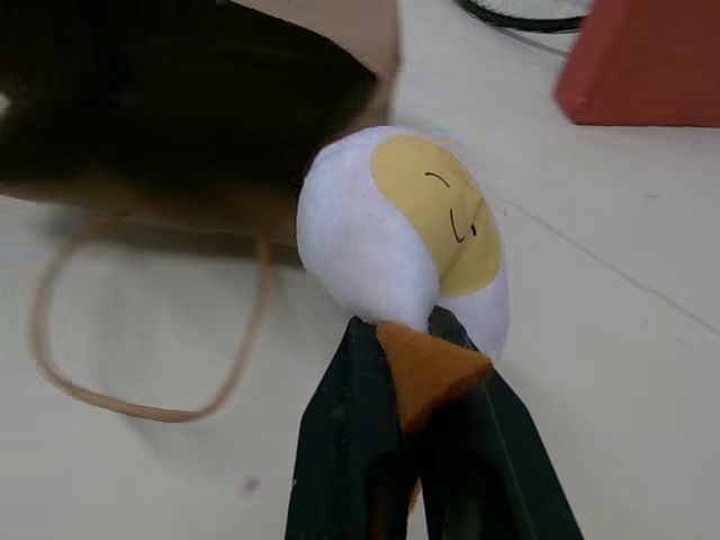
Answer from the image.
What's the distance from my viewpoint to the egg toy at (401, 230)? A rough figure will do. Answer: 9 centimeters
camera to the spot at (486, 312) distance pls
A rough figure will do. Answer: 11 centimeters
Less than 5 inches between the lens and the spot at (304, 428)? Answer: Yes
